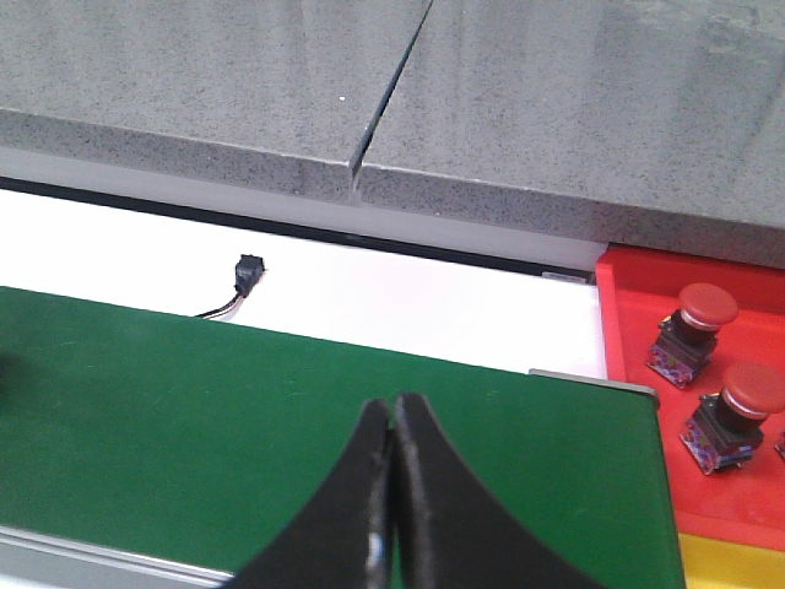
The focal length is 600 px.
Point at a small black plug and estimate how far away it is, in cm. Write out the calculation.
Location: (249, 269)
Endpoints: (237, 291), (256, 257)
Span in the image = sqrt((256 - 237)**2 + (291 - 257)**2) = 39 px
Physical span ~ 3.5 cm
Distance from the camera = focal length * physical span / span in the image = 600 * 3.5 / 39 = 53.8 cm
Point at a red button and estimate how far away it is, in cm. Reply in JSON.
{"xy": [709, 306], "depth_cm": 41.2}
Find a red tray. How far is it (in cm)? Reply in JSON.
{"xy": [731, 506], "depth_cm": 38.7}
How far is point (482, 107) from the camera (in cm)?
57.5
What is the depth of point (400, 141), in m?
0.518
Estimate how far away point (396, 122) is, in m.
0.542
